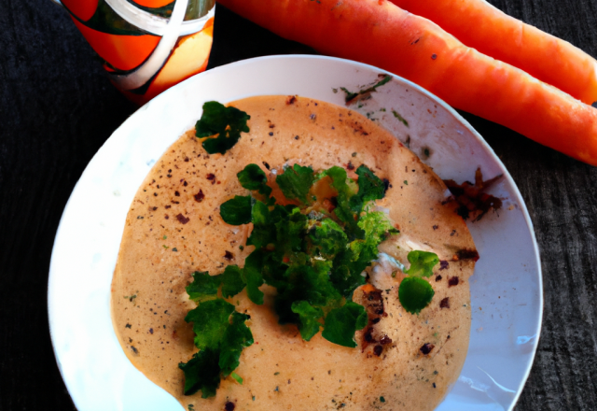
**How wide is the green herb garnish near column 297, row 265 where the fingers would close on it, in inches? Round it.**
About 3 inches

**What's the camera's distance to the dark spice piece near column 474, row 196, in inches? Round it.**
About 9 inches

